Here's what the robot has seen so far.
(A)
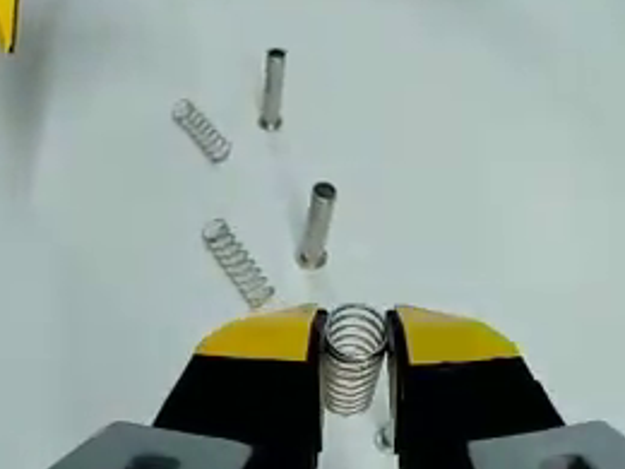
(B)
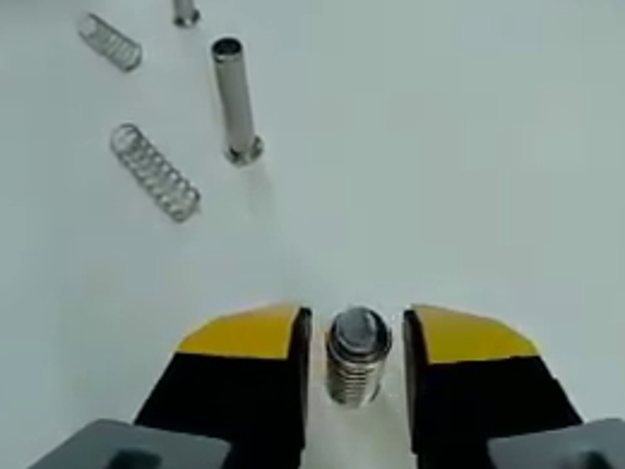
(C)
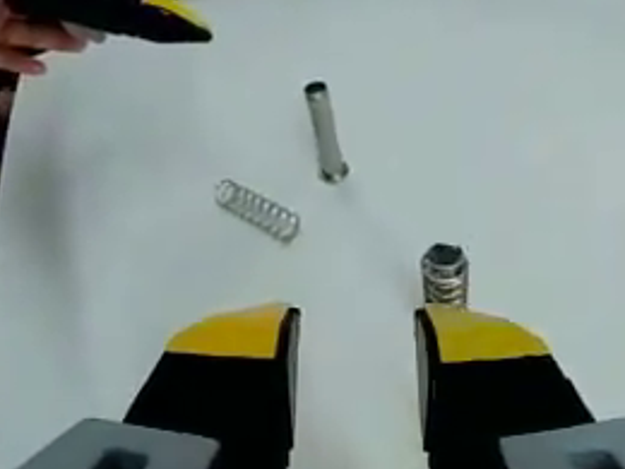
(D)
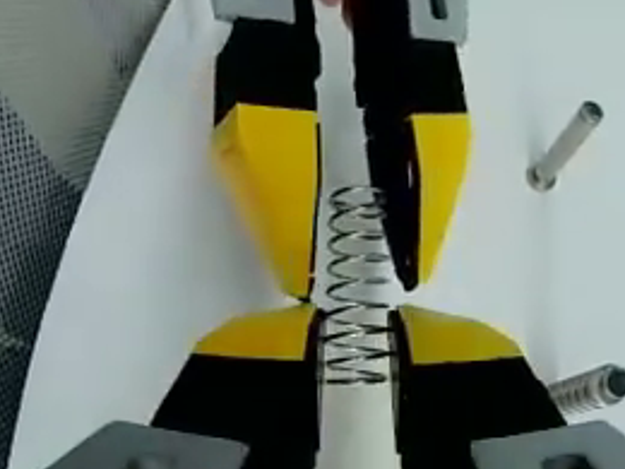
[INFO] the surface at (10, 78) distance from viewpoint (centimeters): 20.0
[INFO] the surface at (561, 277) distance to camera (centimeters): 22.7
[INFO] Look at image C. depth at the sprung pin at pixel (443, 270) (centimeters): 17.0
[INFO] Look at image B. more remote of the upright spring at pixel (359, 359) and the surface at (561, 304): surface at (561, 304)
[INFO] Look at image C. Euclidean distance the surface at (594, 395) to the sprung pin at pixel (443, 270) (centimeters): 8.2
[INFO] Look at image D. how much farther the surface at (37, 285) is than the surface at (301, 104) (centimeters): 10.5
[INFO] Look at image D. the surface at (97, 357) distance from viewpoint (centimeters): 19.2
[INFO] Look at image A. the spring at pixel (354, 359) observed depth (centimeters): 12.4
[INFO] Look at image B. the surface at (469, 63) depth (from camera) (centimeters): 26.1
